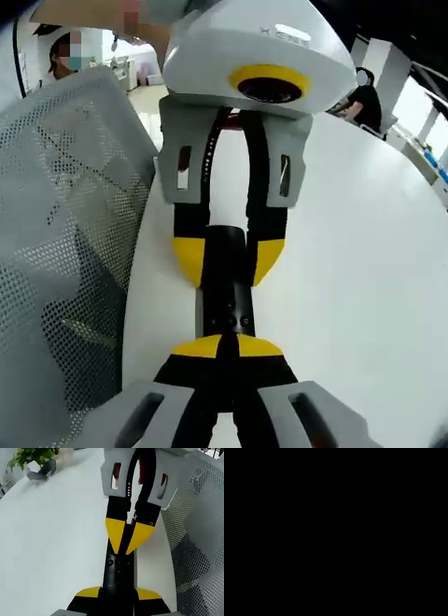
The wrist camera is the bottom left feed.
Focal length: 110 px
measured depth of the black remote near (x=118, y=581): 12 cm
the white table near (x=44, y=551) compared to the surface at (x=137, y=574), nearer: The surface at (x=137, y=574)
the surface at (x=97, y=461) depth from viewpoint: 48 cm
